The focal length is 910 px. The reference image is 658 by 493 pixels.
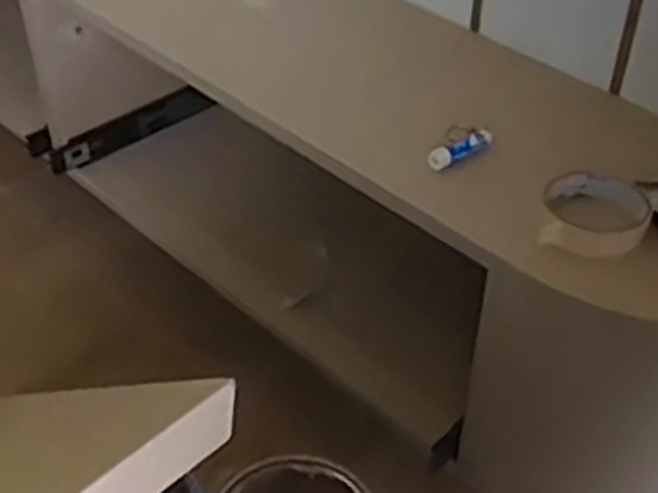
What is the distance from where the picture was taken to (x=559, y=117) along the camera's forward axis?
3.282 feet

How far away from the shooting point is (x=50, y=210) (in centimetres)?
123.8

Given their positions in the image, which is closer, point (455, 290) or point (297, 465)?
point (297, 465)

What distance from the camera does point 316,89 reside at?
1.046 m

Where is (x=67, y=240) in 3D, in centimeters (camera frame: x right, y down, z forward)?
(-34.5, -0.8, 123.0)

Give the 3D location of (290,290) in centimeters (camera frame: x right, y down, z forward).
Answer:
(-4.5, 5.1, 106.6)

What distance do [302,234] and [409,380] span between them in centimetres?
21.2

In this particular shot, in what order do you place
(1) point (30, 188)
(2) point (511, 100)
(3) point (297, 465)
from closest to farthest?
1. (3) point (297, 465)
2. (2) point (511, 100)
3. (1) point (30, 188)

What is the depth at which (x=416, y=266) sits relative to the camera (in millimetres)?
1025

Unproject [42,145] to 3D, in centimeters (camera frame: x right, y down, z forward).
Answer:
(-36.9, -13.0, 120.3)

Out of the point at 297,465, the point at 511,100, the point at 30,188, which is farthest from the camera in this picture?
the point at 30,188

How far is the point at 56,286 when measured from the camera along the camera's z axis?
1.242 metres

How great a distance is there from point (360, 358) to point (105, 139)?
19.06 inches

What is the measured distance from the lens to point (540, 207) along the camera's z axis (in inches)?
27.28

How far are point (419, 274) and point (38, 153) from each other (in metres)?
0.533

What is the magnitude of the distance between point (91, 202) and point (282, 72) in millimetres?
327

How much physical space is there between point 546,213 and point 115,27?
1.745 ft

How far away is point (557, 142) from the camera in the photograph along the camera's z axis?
3.418ft

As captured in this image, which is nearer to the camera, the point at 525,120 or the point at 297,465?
the point at 297,465

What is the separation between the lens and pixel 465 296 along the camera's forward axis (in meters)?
1.025

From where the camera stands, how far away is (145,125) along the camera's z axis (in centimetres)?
122.9

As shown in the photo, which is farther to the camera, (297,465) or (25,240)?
(25,240)

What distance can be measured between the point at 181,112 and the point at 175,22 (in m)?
0.222
